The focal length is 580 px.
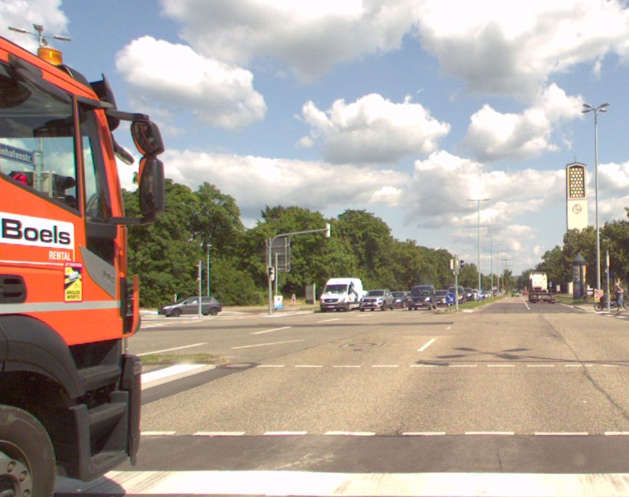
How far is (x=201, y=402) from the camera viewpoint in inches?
319

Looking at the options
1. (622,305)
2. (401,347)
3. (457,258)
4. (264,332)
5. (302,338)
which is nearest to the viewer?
(401,347)

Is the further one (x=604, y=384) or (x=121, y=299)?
(x=604, y=384)

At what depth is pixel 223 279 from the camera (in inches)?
2444

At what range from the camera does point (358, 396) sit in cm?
787

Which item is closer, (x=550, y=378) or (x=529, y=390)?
(x=529, y=390)

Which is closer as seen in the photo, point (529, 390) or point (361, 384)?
point (529, 390)

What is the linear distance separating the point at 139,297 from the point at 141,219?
1.78ft

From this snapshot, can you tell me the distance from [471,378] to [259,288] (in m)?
60.1

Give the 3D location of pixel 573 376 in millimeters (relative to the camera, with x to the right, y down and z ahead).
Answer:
(3969, 1976, 8355)

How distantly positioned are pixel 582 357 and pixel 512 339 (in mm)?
3782

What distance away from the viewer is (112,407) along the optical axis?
437 cm

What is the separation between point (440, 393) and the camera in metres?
7.83

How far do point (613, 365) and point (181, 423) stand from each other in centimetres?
693

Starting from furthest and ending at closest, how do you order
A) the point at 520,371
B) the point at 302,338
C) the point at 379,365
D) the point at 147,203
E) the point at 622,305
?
the point at 622,305 > the point at 302,338 > the point at 379,365 > the point at 520,371 > the point at 147,203

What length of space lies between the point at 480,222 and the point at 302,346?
44878mm

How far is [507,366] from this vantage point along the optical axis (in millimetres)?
9746

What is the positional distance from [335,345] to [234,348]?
2.43 meters

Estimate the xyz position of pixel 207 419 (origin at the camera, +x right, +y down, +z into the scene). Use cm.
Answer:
(-111, 189, 708)

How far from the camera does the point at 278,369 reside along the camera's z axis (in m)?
10.8

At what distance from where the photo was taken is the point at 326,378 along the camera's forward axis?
31.2 feet

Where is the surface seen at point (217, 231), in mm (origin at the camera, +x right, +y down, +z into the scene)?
(-9301, -1678, 68099)

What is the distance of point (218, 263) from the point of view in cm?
6109
